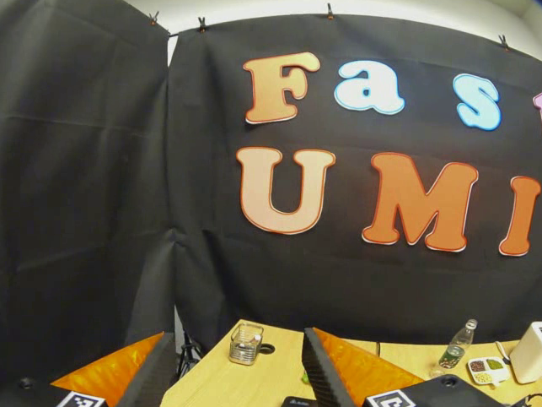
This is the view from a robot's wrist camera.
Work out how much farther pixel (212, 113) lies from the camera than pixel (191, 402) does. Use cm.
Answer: 57.1
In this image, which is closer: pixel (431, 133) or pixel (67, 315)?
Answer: pixel (67, 315)
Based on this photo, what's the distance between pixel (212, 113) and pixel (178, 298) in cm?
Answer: 93.8
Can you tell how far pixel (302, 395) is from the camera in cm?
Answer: 51.4
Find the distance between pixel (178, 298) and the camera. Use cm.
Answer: 111.2
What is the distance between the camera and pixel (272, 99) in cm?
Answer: 93.6
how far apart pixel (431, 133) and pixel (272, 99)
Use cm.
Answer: 57.8
